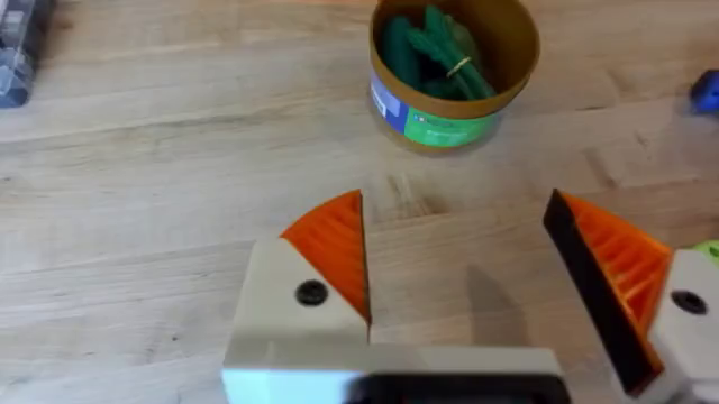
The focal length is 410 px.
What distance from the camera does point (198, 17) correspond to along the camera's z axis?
328mm

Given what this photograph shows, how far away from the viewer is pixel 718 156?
301 millimetres

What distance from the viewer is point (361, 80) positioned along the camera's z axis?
12.49 inches

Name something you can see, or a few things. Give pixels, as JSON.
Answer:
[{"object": "vegetable", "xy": [433, 51]}, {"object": "bucket", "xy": [452, 73]}]

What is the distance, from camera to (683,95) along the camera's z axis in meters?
0.32
